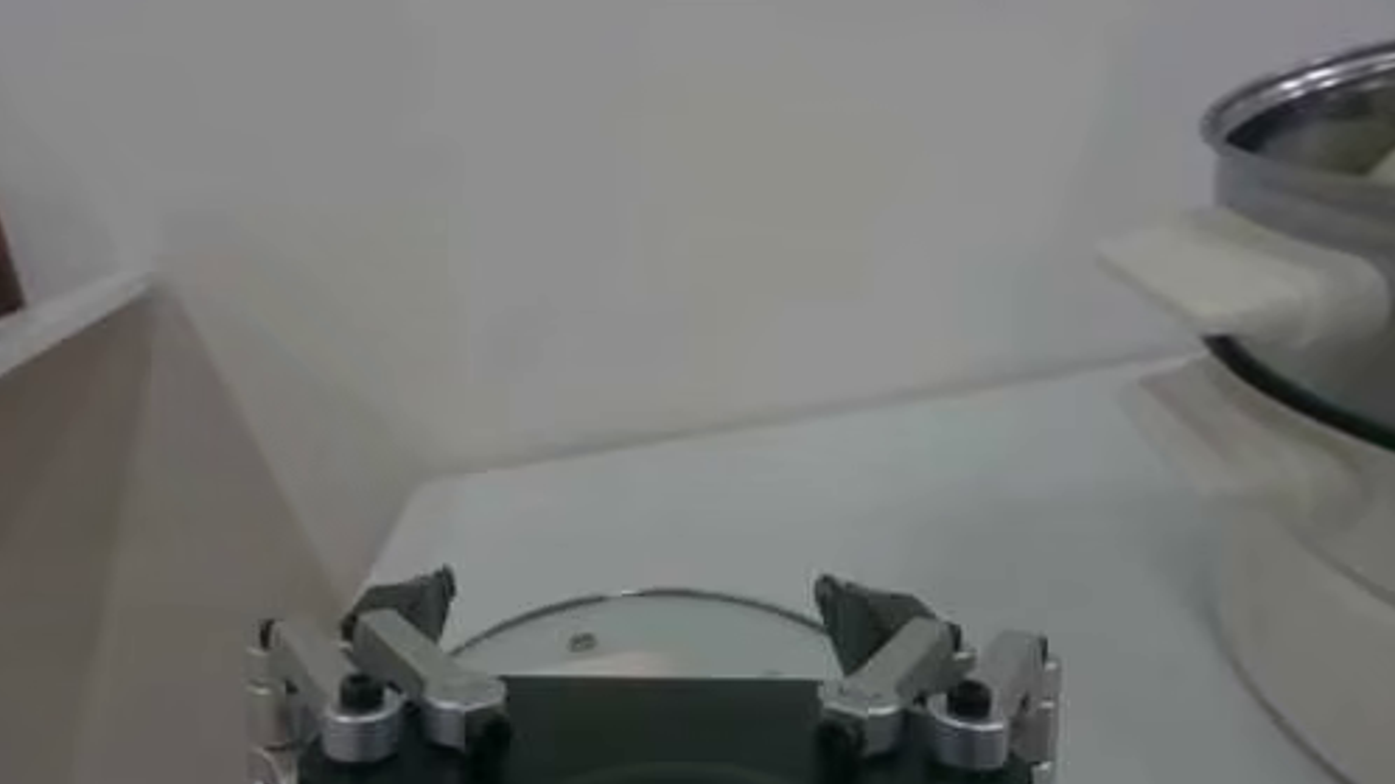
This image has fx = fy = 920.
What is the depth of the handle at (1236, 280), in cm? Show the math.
Real size ≈ 7.8 cm
Opposite edges: (1118, 239), (1374, 329)
Apparent size = √((1374 - 1118)² + (329 - 239)²) = 271 px
Distance from the camera = focal length · real size / apparent size = 920 · 7.8 / 271 = 26.5 cm
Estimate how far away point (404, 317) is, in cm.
68.8
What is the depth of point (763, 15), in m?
0.579
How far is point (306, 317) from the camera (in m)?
0.699
